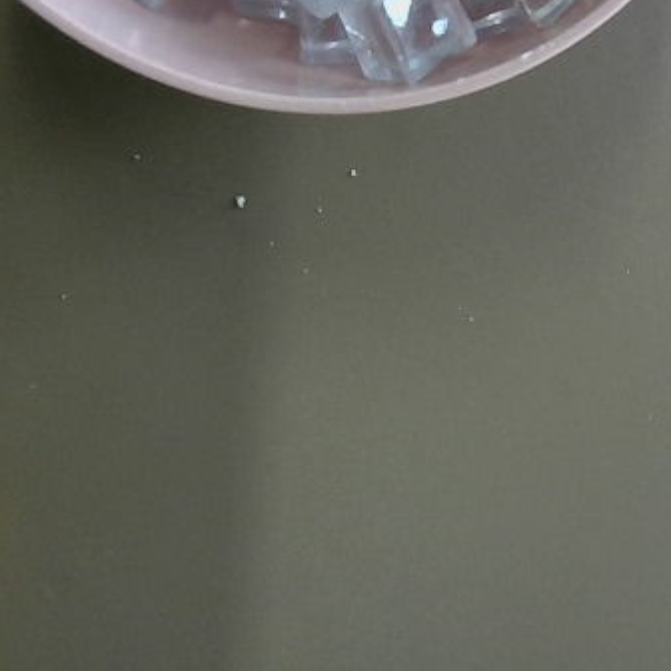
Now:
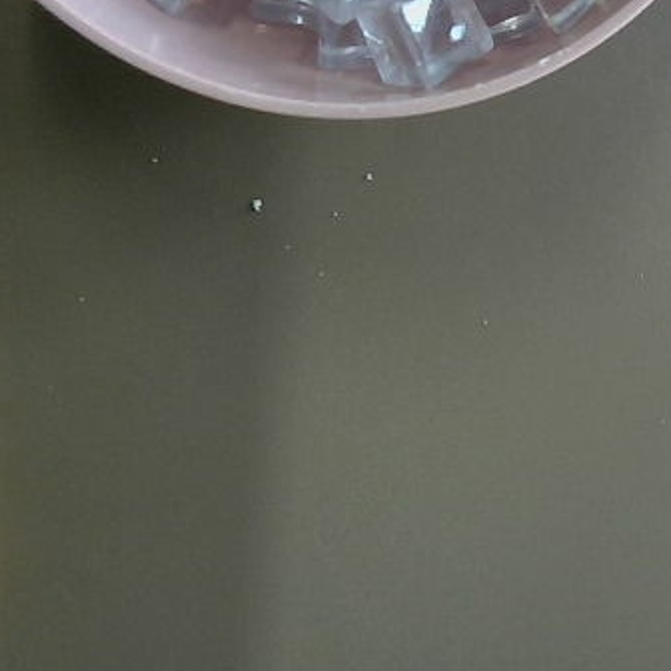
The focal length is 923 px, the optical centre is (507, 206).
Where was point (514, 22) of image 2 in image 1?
[498, 17]
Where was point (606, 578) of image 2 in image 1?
[592, 574]
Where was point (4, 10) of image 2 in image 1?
out of view
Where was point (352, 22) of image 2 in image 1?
[333, 17]
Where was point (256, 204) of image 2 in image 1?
[240, 201]
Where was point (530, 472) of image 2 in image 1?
[516, 469]
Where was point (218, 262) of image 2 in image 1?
[202, 259]
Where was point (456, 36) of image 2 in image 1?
[438, 31]
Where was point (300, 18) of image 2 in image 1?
[283, 13]
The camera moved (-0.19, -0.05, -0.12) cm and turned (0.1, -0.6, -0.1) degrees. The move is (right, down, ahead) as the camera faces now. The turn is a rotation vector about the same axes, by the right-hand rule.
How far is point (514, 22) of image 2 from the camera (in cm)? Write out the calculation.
In image 1: (498, 17)
Lens distortion: small
With the camera's turn undone = (498, 17) rotated by (-0.1, 0.6, 0.1) degrees = (508, 19)
Disparity in x = 508 - 514 = -6 px, too small to triangulate
Depth by eye ≈ 23.4 cm
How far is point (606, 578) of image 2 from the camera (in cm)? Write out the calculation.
In image 1: (592, 574)
Lens distortion: small
With the camera's turn undone = (592, 574) rotated by (-0.1, 0.6, 0.1) degrees = (601, 576)
Disparity in x = 601 - 606 = -5 px, too small to triangulate
Depth by eye ≈ 32.3 cm
